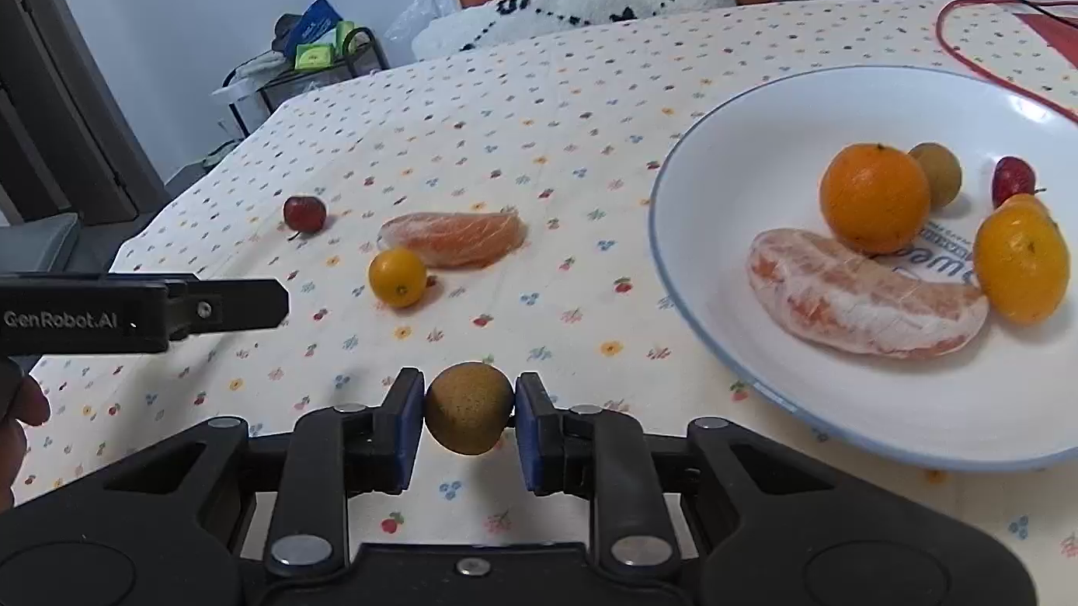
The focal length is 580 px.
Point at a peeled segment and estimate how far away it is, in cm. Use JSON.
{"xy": [860, 303], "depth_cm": 14.3}
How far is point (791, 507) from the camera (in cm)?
5.9
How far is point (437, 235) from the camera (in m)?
0.260
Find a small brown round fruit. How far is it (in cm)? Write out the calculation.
Pixel: (468, 407)
Edge pixels: (446, 449), (488, 365)
Apparent span = √((488 − 446)² + (449 − 365)²) = 94 px
Actual span ≈ 2.2 cm
Depth = focal length × actual span ÷ apparent span = 580 × 2.2 ÷ 94 = 13.6 cm
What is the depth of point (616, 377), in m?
0.189
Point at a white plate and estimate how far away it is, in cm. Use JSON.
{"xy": [713, 136], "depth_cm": 22.2}
